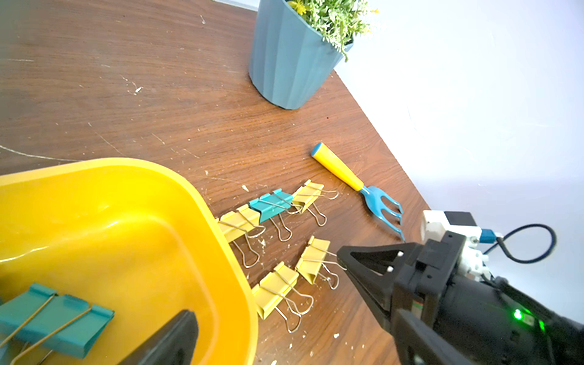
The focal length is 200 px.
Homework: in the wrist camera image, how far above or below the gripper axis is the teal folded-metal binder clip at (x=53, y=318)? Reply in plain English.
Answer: Moving 33 millimetres down aligns it.
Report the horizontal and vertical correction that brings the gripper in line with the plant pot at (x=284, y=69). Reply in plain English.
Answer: I'd say 10 millimetres to the left and 109 millimetres up.
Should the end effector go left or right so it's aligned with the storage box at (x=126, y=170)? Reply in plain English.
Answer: left
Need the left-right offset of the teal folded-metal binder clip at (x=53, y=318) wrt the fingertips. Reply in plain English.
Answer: That's 151 millimetres to the left.
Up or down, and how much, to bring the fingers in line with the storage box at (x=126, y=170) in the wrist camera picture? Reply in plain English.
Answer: Roughly 40 millimetres up.
